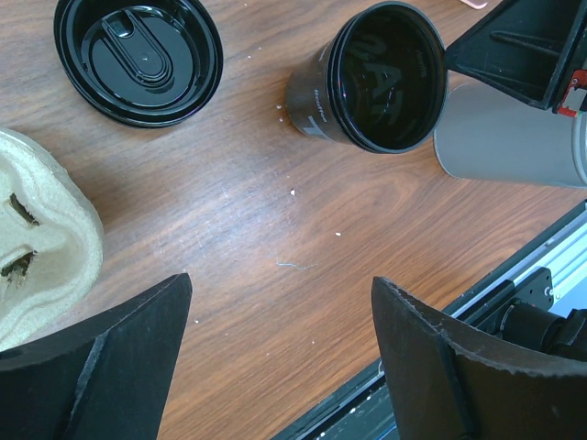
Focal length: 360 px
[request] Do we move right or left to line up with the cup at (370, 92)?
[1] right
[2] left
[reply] [1] right
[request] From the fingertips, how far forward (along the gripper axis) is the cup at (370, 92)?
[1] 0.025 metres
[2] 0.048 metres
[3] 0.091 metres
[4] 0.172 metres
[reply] [4] 0.172 metres
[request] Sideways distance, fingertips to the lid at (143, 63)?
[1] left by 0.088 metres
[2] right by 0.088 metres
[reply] [1] left by 0.088 metres
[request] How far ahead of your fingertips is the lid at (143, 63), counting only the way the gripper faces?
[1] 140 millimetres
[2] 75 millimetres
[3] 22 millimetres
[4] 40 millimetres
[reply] [1] 140 millimetres
